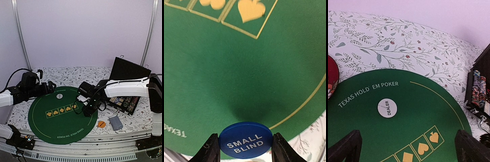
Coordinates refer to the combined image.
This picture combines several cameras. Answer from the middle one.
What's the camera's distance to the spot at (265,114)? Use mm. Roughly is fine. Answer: 127
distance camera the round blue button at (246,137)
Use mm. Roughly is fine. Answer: 85
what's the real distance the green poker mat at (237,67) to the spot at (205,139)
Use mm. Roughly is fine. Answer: 105
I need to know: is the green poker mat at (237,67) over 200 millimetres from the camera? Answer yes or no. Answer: no
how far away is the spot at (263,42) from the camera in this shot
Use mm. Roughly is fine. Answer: 113
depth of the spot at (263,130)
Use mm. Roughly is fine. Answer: 84
